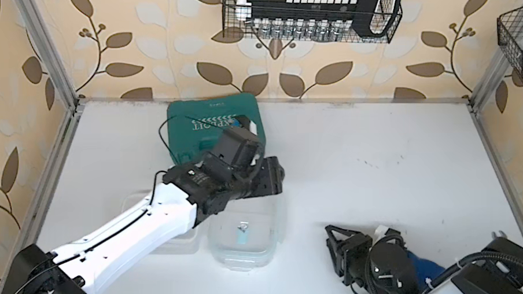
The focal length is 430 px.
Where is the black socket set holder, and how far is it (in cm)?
(305, 15), 86.6 cm
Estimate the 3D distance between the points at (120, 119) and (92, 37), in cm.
23.7
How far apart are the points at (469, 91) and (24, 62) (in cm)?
121.2
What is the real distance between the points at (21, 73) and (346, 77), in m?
0.848
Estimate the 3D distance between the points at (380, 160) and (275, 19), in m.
0.471
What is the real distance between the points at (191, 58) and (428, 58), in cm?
64.0
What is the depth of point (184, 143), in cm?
108.3
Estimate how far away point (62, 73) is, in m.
1.181
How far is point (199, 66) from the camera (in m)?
1.176
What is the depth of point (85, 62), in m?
1.166
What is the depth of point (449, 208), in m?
1.004
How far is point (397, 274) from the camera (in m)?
0.685
